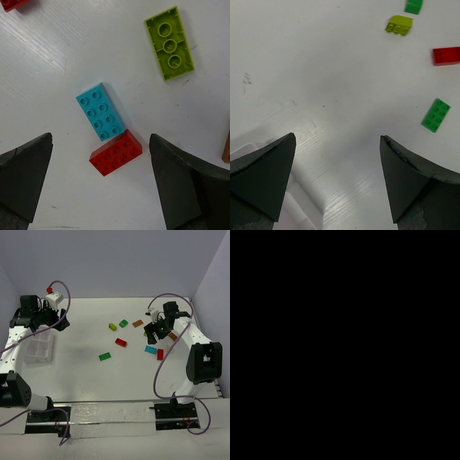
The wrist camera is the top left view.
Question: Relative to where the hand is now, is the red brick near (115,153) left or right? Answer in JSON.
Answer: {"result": "right"}

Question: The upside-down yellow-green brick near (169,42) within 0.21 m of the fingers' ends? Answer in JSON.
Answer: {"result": true}

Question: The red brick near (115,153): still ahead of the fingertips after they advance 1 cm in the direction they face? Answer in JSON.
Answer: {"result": true}

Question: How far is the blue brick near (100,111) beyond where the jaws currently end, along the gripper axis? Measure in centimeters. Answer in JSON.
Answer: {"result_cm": 6.1}

